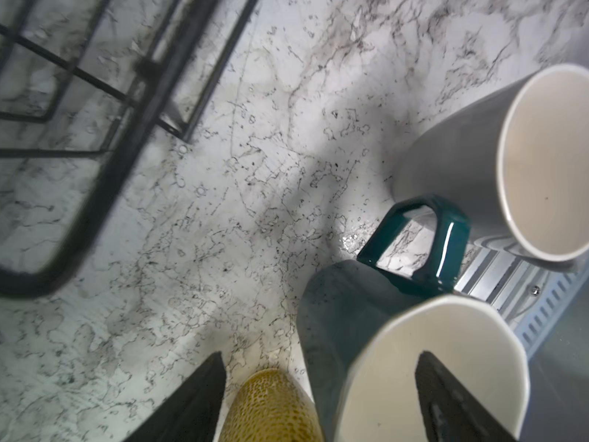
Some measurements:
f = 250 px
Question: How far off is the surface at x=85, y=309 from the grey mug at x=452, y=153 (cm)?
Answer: 23.2 centimeters

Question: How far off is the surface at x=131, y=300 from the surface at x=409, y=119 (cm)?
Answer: 23.6 centimeters

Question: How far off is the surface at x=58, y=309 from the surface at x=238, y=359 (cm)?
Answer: 11.2 centimeters

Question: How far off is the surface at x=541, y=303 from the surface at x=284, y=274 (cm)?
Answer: 26.9 centimeters

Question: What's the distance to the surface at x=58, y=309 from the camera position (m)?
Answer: 0.163 meters

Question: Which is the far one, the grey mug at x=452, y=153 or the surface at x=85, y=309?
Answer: the surface at x=85, y=309

